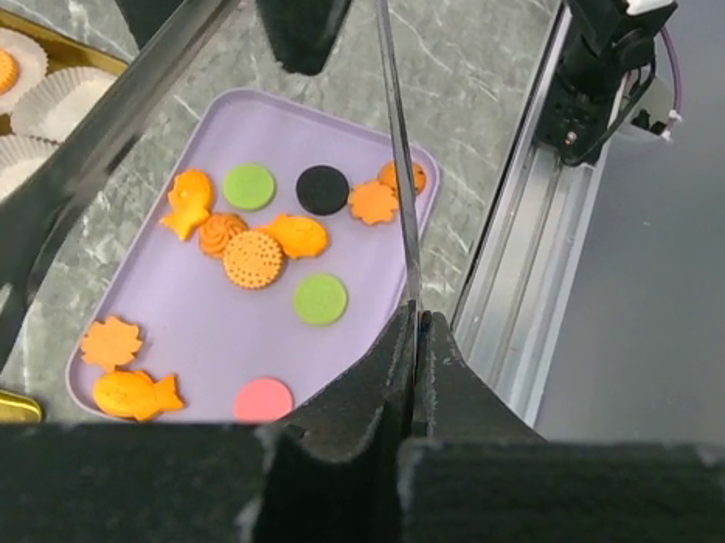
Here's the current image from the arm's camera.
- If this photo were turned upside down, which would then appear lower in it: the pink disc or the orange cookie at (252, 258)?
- The orange cookie.
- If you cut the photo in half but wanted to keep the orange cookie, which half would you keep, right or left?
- Left.
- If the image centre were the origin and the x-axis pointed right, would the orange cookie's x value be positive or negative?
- Negative.
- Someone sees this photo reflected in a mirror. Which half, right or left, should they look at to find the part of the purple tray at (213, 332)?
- Right.
